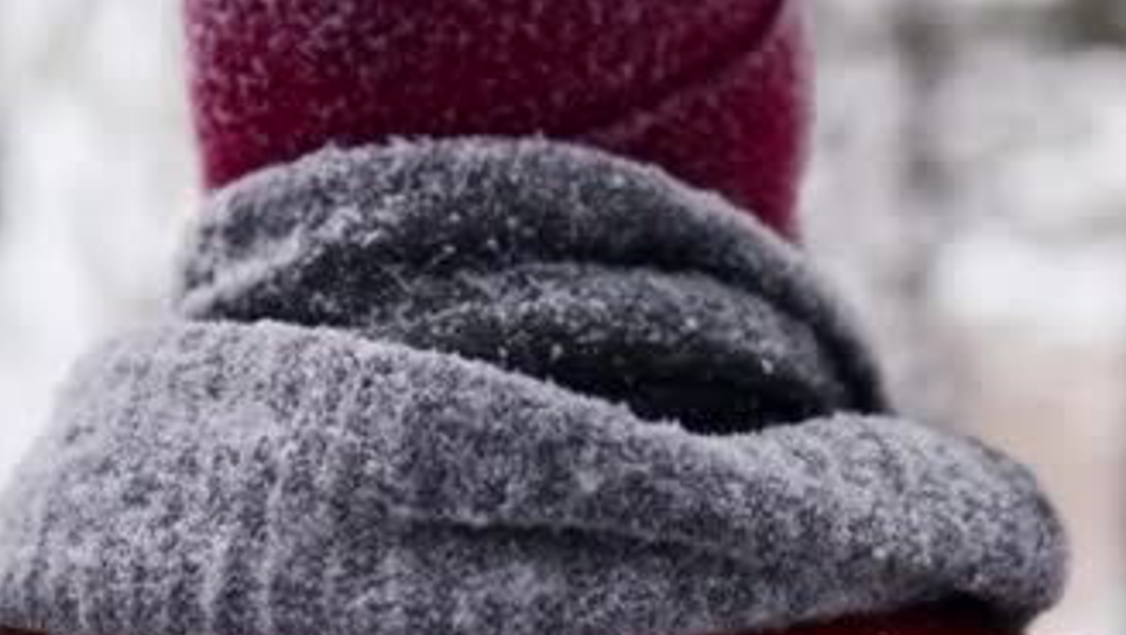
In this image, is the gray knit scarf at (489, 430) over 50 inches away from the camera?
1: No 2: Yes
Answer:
1
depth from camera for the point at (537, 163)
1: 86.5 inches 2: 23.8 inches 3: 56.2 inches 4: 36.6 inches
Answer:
4
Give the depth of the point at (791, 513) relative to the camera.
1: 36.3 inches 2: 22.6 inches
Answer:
1
